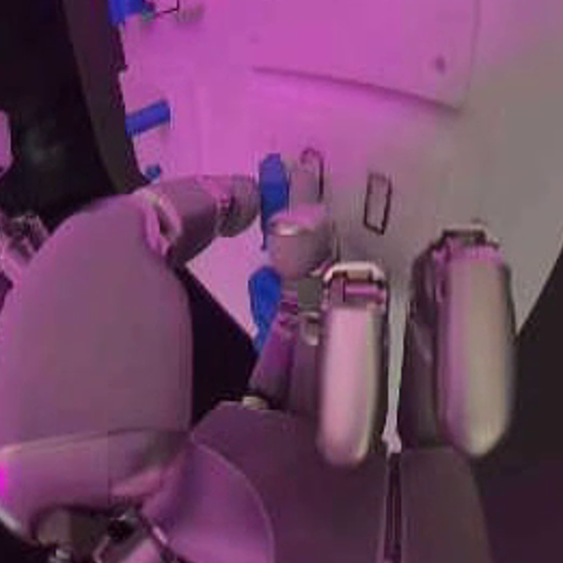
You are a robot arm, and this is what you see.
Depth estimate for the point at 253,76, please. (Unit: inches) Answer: I'd estimate 5.8 inches.
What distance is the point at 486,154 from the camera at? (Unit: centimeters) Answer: Roughly 8.9 centimeters from the viewpoint.
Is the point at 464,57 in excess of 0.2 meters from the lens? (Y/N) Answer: N
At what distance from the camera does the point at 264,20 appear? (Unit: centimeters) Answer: It's roughly 12.2 centimeters from the lens.
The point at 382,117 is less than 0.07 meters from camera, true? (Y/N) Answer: N
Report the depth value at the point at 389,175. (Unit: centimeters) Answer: It's about 12.1 centimeters away.
